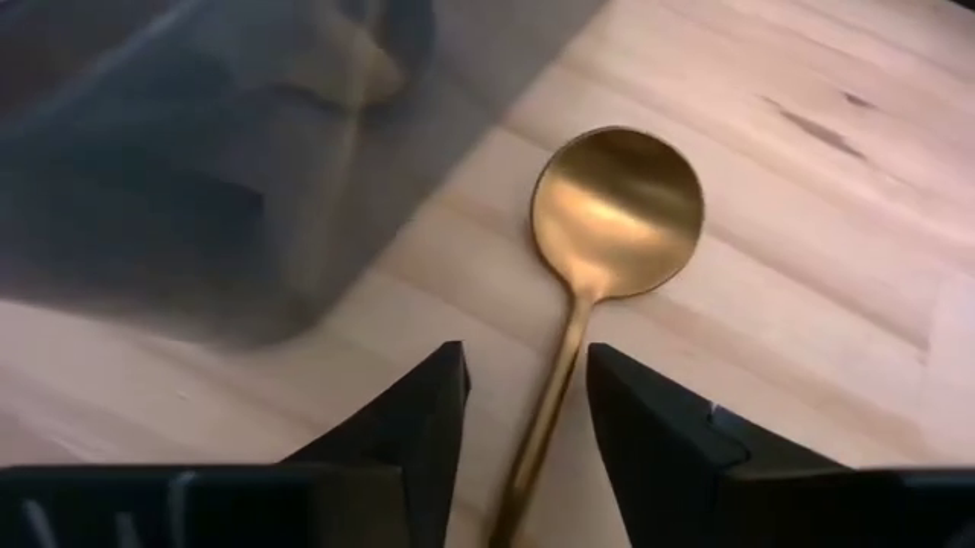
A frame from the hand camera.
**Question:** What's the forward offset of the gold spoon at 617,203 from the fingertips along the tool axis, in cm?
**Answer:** 3

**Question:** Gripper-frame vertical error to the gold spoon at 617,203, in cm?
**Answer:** up 3

